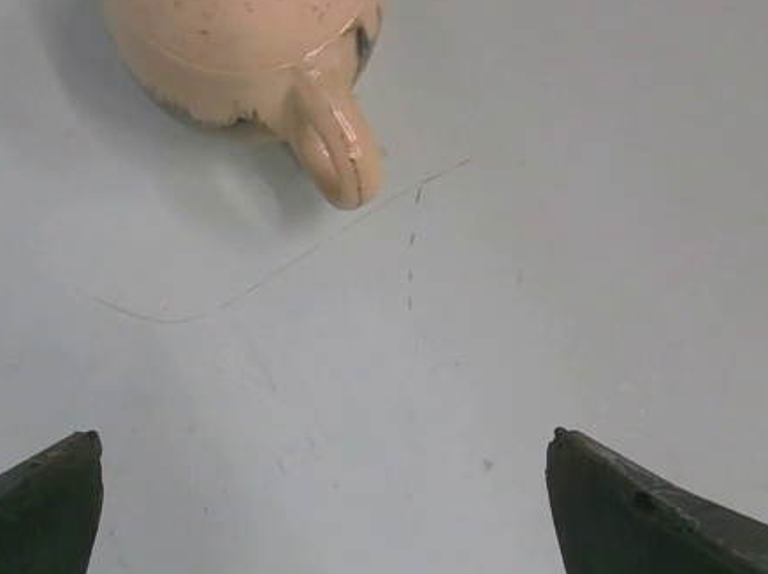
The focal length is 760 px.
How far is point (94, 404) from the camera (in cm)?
30.0
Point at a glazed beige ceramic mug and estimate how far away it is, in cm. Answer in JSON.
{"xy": [243, 9], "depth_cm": 23.4}
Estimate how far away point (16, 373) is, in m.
0.30
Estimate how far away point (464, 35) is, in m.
0.33
